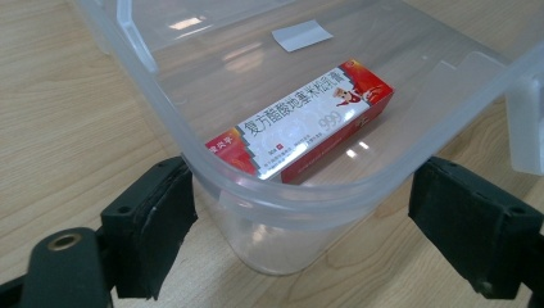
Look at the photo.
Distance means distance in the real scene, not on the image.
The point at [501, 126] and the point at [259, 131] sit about 7.9 in from each other.
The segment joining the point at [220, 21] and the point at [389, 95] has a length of 7.2 in.
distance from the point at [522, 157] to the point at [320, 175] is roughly 4.0 in
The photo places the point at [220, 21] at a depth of 10.9 in.
